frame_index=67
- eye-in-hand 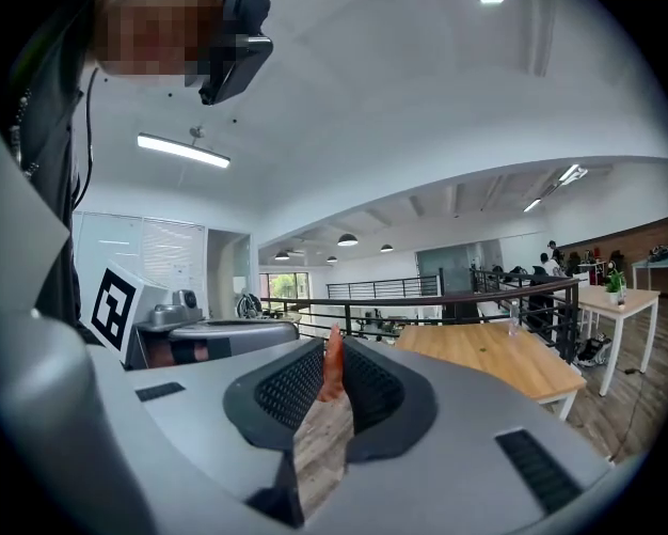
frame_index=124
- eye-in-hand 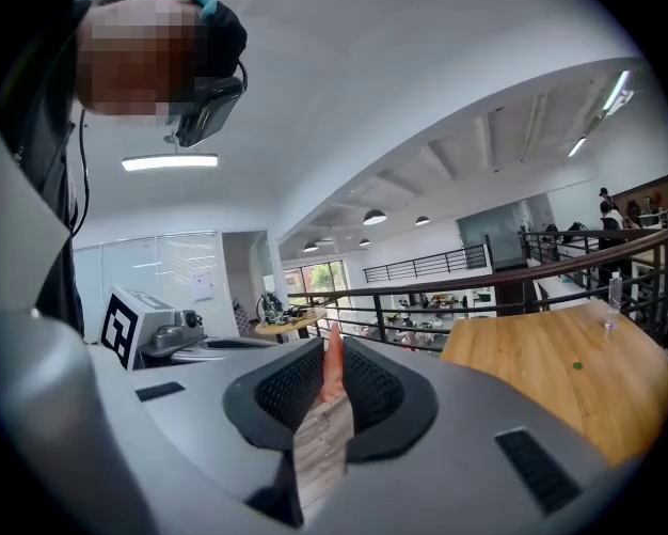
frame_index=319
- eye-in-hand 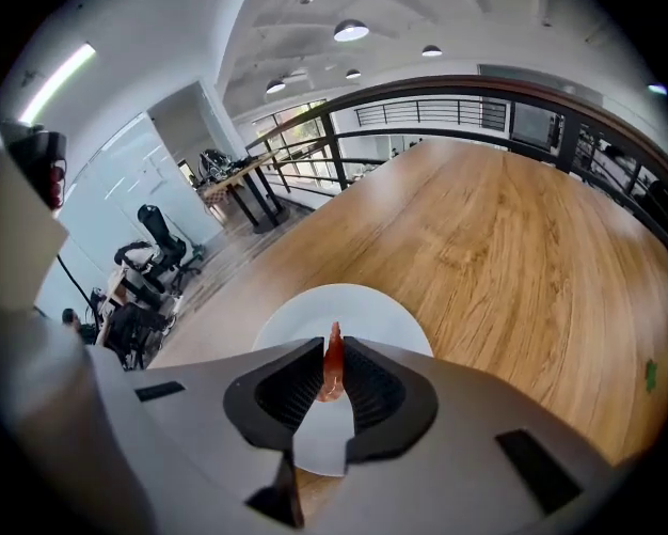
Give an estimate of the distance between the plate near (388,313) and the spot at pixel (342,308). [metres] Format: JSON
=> {"result_m": 0.04}
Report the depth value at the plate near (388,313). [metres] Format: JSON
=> {"result_m": 0.13}
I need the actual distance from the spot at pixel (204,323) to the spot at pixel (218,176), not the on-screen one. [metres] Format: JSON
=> {"result_m": 1.63}
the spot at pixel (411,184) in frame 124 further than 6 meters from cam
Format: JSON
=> {"result": false}
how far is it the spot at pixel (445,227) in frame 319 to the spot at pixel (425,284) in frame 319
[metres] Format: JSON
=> {"result_m": 0.09}
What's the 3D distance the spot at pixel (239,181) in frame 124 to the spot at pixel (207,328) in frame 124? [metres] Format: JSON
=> {"result_m": 2.64}
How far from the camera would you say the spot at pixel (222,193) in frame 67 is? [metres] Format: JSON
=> {"result_m": 2.50}
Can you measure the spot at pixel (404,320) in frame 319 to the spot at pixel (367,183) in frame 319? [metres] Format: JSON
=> {"result_m": 0.27}
